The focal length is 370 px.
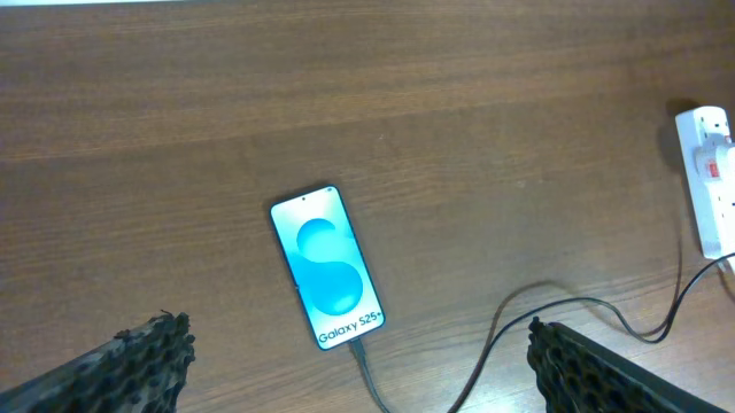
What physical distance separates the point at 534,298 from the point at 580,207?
13.3cm

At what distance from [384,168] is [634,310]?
37.5 centimetres

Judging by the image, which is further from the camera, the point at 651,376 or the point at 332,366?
the point at 332,366

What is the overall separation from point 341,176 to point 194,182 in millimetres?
149

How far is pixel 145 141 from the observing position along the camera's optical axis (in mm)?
365

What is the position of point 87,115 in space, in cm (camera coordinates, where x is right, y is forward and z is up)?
(-27.0, 35.6, 8.9)

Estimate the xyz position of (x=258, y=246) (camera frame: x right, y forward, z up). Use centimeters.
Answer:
(-11.1, 38.0, -4.0)

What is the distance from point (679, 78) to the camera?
52.9 centimetres

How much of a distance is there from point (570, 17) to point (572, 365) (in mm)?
552

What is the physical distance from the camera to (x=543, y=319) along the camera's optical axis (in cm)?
44.5

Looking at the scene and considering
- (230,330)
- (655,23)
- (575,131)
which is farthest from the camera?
(655,23)

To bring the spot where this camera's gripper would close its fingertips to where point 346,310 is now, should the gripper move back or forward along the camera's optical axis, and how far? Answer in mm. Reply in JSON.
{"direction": "forward", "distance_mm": 289}

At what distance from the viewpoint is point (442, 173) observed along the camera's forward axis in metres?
0.433

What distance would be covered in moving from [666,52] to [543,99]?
0.744 feet

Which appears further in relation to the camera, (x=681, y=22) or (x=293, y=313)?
(x=681, y=22)

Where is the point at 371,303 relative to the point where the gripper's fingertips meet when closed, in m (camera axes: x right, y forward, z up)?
(0.004, 0.297, -0.067)

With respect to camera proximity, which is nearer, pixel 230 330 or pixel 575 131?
pixel 230 330

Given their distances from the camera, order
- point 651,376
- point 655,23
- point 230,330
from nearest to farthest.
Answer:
point 651,376
point 230,330
point 655,23

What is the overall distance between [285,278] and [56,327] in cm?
20.6

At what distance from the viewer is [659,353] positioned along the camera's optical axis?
0.479 meters

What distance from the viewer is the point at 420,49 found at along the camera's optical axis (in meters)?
0.441

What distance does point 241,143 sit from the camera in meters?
0.385

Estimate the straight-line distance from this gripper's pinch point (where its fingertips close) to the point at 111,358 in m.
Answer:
0.054

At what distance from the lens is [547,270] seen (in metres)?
0.452

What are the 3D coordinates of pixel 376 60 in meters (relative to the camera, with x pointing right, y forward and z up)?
(0.009, 0.427, 0.169)

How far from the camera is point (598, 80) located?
1.628ft

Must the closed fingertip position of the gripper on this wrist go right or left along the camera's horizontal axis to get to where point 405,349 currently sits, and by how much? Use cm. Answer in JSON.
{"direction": "right", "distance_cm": 4.2}
